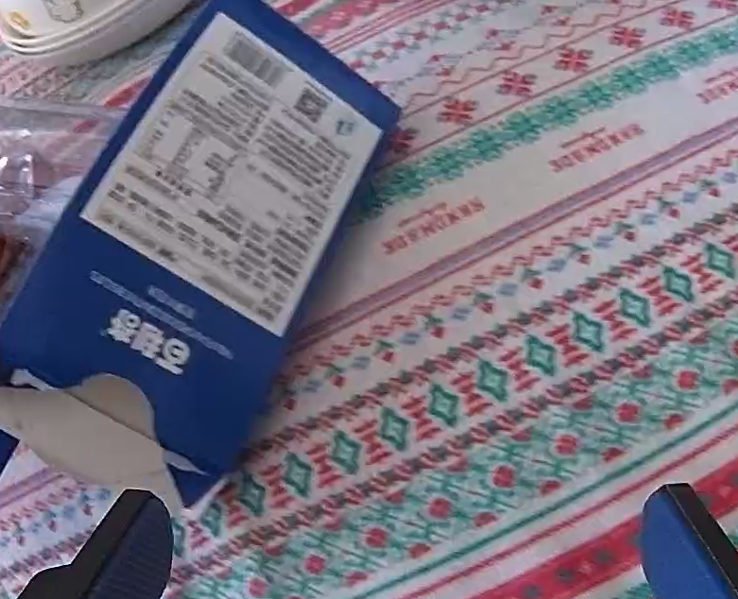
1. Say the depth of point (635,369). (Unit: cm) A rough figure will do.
20 cm
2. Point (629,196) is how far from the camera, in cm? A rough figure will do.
23 cm
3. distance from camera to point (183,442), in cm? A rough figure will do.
21 cm
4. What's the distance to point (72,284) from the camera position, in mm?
197 mm
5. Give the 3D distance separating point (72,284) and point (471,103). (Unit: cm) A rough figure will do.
17 cm
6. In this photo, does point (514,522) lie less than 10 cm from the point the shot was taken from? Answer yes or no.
no
